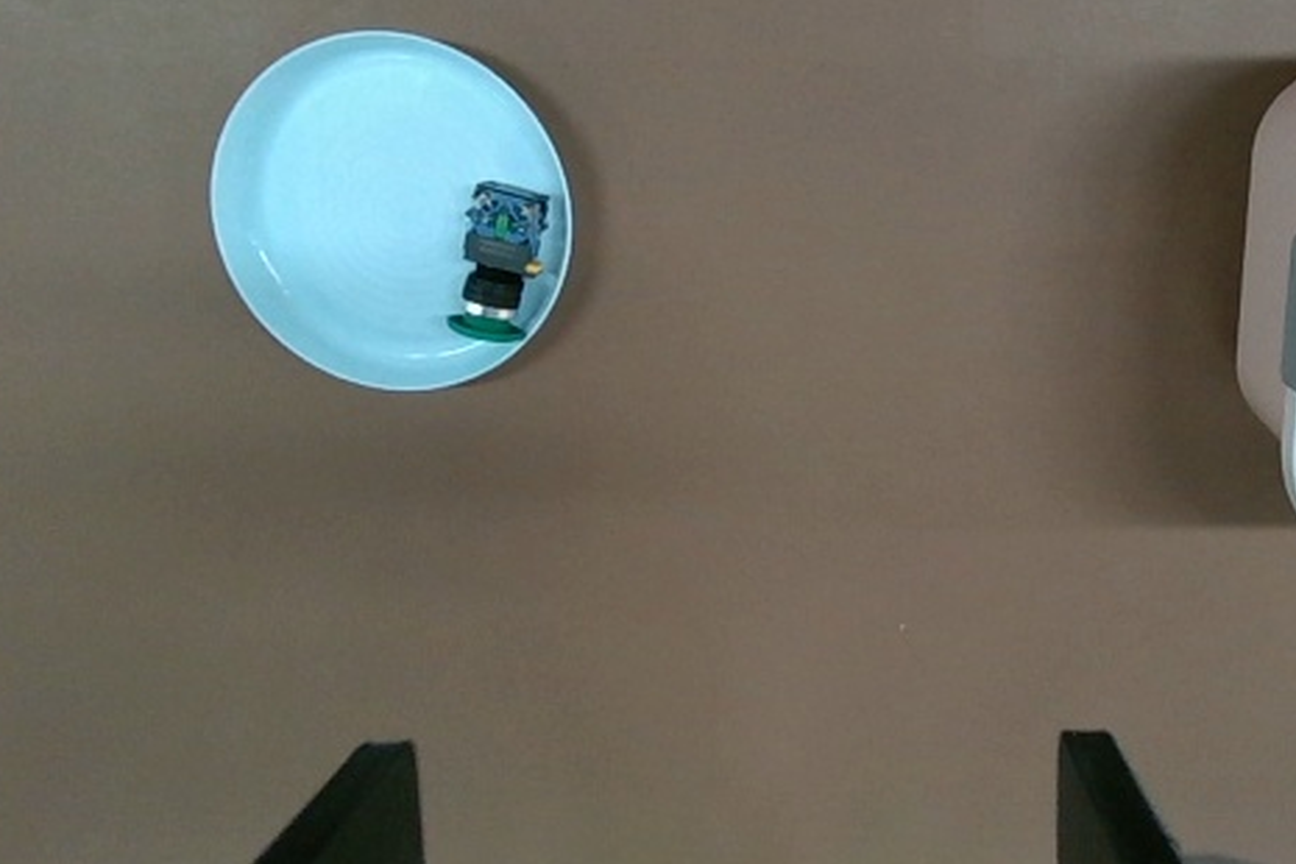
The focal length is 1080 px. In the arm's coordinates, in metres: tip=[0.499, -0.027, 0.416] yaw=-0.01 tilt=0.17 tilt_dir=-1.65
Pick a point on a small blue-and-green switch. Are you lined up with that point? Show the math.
Small blue-and-green switch: pixel (500, 257)
Spot straight below the gripper: (802, 256)
Error right in the image ≈ -0.151 m
Error up in the image ≈ 0.009 m
Image right, in the arm's axes = (cos(yaw), sin(yaw)) = (cos(-0.01), sin(-0.01)) = (1.000, -0.010)
Image up, in the arm's axes = (-sin(yaw), cos(yaw)) = (0.010, 1.000)
Move = error right × image right + error up × image up = -0.151 × (1.000, -0.010) + 0.009 × (0.010, 1.000) = (-0.151, 0.011) m
Goal = tip + move = (0.499, -0.027) + (-0.151, 0.011) = (0.348, -0.016) m
Distance to move = √((-0.151)² + 0.011²) = 0.151 m
Lined up (within 0.02 m)? 0.151 ≥ 0.02, so no
